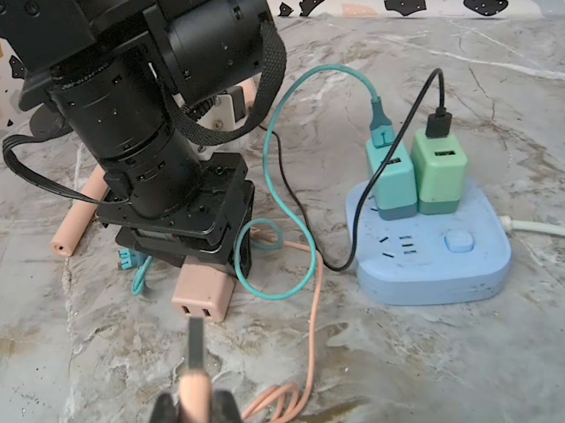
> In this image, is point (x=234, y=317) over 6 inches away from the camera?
Yes
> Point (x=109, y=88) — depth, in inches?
7.8 inches
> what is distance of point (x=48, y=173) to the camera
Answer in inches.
20.1 inches
